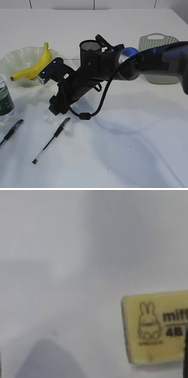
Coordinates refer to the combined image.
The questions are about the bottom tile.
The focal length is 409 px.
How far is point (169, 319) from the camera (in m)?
0.132
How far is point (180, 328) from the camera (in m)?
0.131
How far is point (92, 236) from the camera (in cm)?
15.1
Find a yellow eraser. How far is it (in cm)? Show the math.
Position in the image: (172, 325)
Edges: (173, 291), (180, 361)
Apparent size = sqrt((180 - 173)^2 + (361 - 291)^2) = 70 px
Physical size: about 2.2 cm
Distance = focal length * physical size / apparent size = 409 * 2.2 / 70 = 12.9 cm
